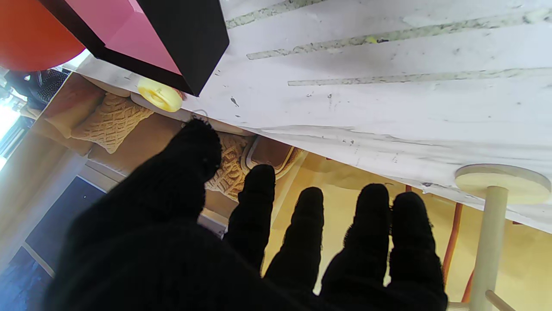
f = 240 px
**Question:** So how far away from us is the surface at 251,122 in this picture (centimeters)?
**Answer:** Estimated at 45.8 centimeters.

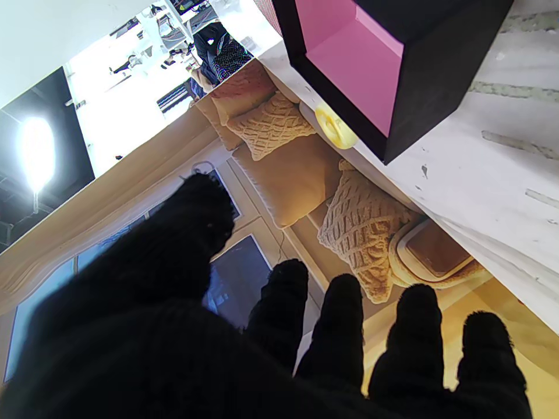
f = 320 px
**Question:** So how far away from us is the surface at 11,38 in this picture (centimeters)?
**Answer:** Estimated at 95.8 centimeters.

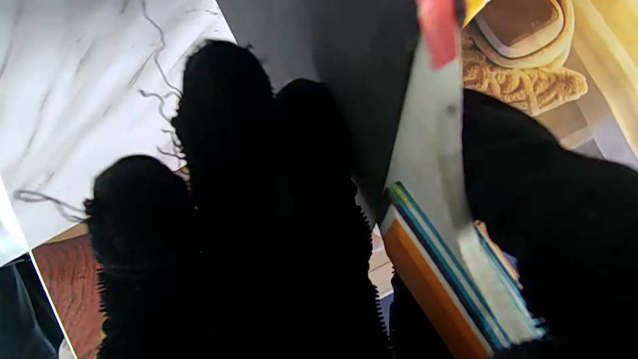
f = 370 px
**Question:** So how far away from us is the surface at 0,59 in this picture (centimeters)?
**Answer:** Estimated at 18.5 centimeters.

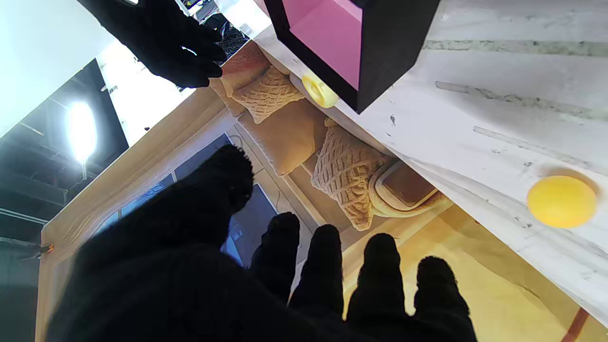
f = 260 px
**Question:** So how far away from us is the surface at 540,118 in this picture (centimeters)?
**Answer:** Estimated at 18.3 centimeters.

